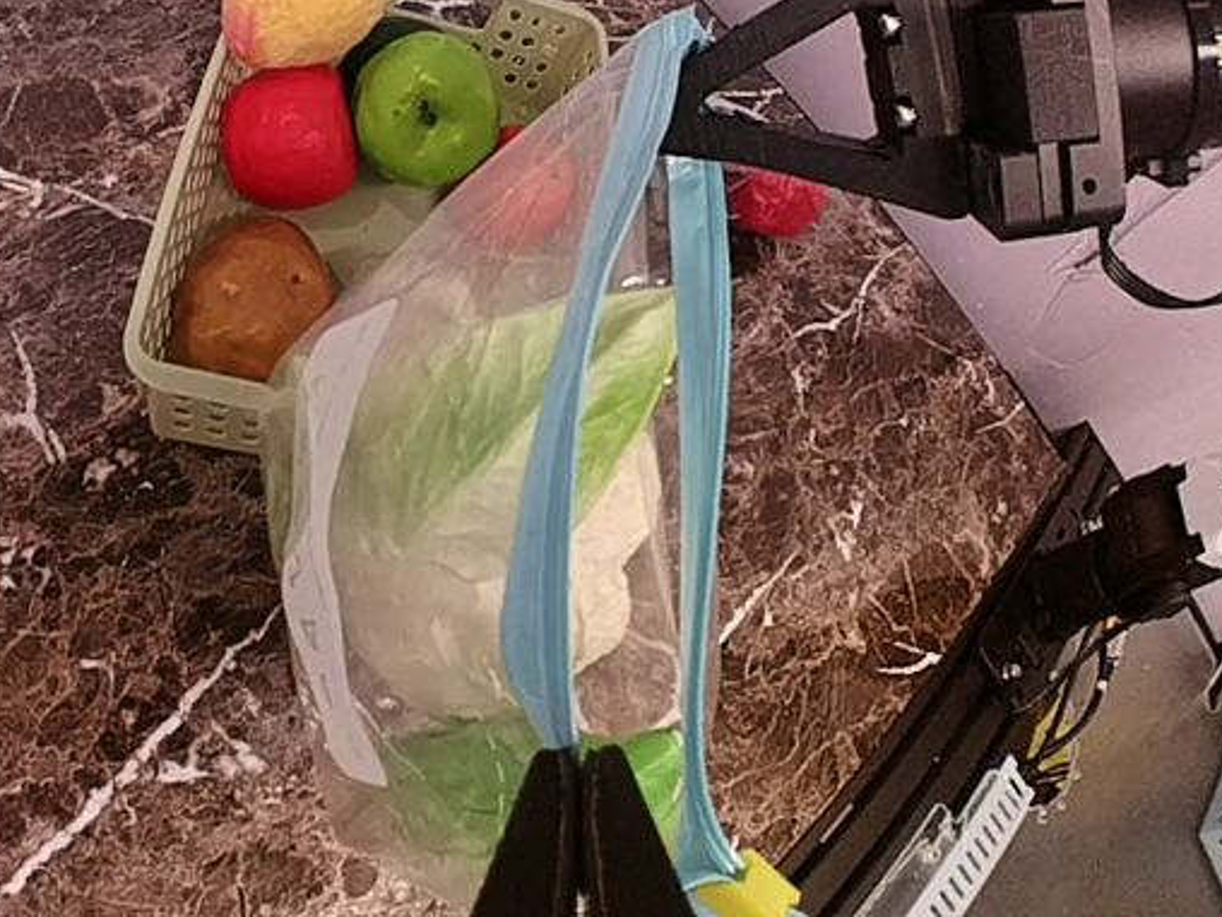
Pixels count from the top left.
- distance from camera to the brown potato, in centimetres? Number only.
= 32.5
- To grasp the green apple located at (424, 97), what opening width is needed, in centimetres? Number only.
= 6.9
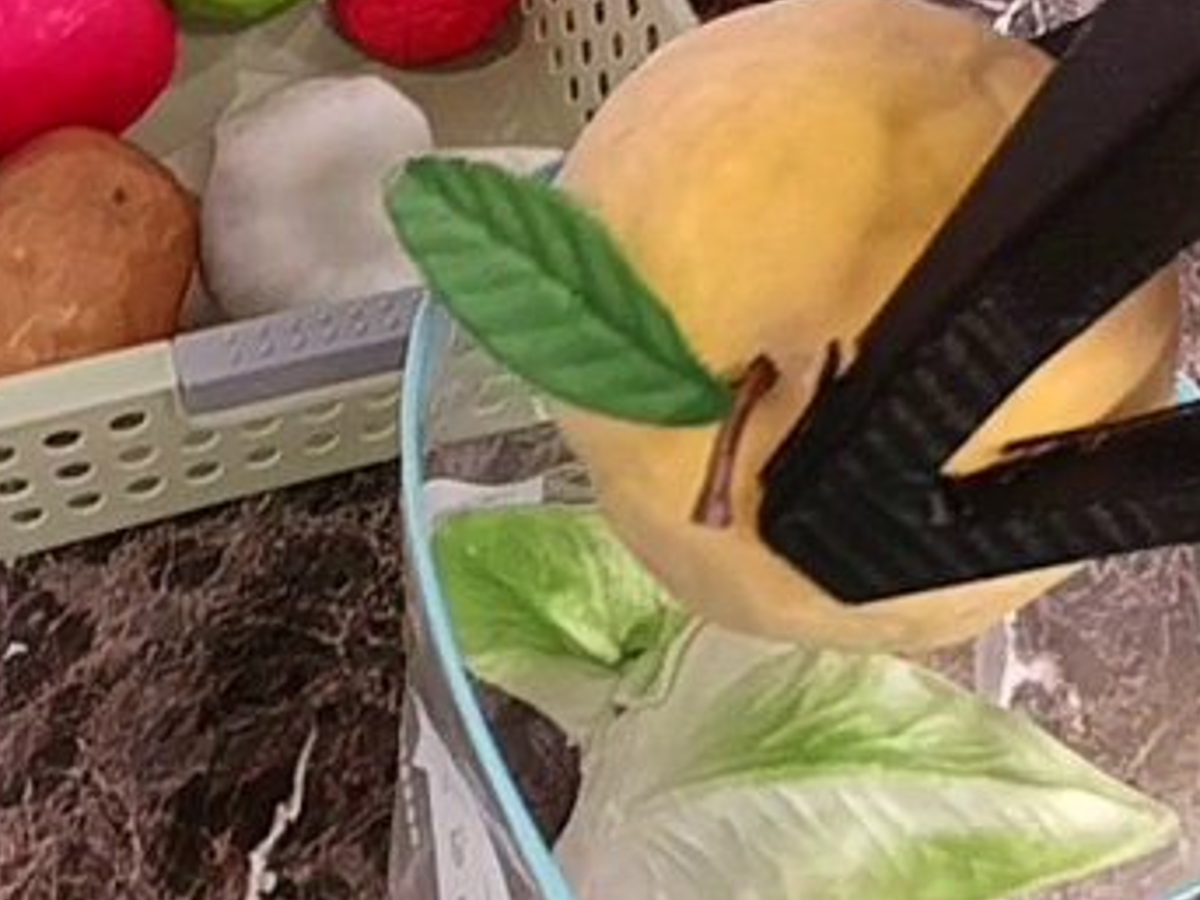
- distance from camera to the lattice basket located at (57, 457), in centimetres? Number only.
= 23.0
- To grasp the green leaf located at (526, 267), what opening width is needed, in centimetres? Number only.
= 1.6
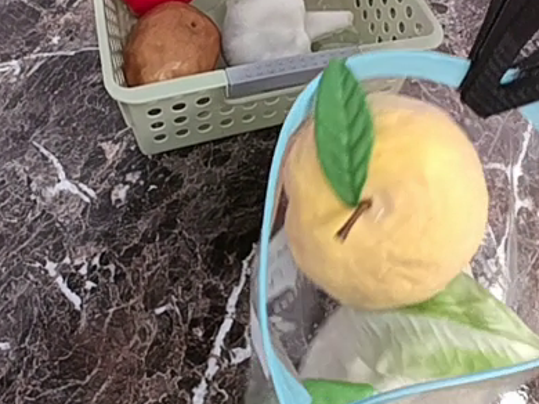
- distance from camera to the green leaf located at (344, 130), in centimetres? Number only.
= 13.6
